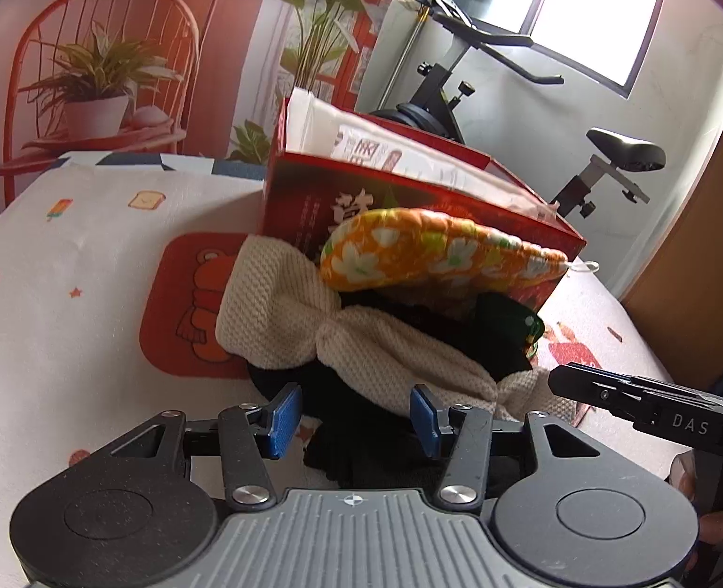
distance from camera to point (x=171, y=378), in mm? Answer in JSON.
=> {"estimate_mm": 184}
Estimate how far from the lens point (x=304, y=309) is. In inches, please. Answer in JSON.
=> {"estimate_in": 7.6}
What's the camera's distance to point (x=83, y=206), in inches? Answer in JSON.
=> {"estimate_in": 10.9}
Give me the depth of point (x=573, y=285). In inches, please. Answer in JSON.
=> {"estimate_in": 19.0}
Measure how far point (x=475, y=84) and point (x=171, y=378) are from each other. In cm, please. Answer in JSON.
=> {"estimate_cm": 128.1}
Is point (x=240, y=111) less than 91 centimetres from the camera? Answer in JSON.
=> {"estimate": true}
